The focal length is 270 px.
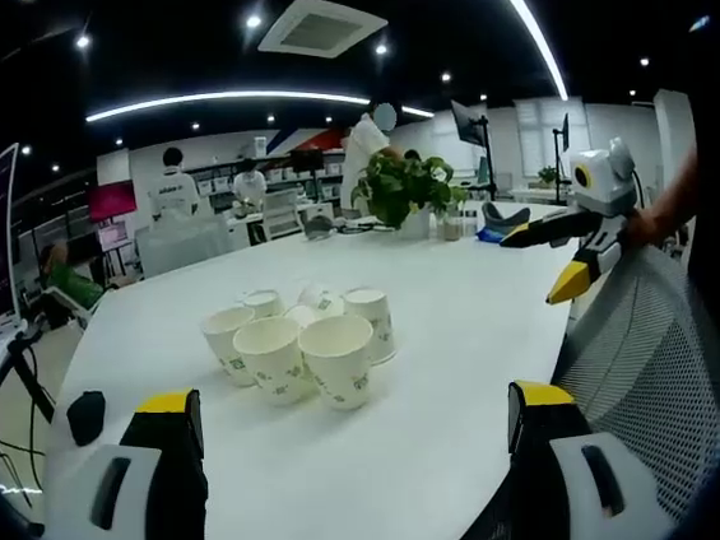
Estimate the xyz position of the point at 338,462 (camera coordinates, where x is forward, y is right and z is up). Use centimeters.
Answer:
(19.4, -1.8, -17.1)

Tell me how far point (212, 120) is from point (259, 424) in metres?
5.449

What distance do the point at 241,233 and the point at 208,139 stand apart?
298.9 centimetres

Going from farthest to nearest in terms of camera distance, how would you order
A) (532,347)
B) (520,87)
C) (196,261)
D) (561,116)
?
1. (520,87)
2. (561,116)
3. (196,261)
4. (532,347)

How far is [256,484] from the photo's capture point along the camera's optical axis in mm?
167

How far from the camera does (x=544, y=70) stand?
9.370ft

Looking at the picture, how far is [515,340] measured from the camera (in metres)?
0.321

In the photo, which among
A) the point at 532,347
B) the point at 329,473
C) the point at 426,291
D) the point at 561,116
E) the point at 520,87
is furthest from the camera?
the point at 520,87

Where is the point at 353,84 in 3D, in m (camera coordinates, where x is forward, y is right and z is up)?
(3.977, -0.094, 3.290)

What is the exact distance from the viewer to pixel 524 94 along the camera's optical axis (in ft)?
12.766

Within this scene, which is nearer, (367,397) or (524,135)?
(367,397)

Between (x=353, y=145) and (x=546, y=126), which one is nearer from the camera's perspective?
(x=353, y=145)

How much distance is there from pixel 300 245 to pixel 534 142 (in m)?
5.449

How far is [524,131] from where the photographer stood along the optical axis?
4.231 metres

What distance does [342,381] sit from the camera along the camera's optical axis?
0.236 metres

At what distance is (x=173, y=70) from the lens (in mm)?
1936

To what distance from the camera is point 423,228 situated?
93.3cm

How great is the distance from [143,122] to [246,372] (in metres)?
4.993

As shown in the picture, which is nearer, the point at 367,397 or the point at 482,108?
the point at 367,397

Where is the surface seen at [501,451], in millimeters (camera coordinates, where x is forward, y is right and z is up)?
(173, 125, -160)

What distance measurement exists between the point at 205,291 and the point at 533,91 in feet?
20.236

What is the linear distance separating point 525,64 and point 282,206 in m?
4.568

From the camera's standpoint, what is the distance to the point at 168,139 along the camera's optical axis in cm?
353.5
